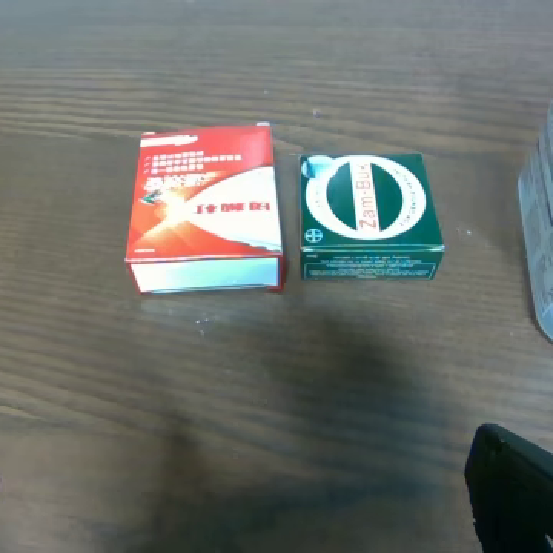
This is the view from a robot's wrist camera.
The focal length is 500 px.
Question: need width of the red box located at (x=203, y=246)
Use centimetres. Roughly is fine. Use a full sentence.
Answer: From the image, the width of the red box located at (x=203, y=246) is estimated at 7 cm.

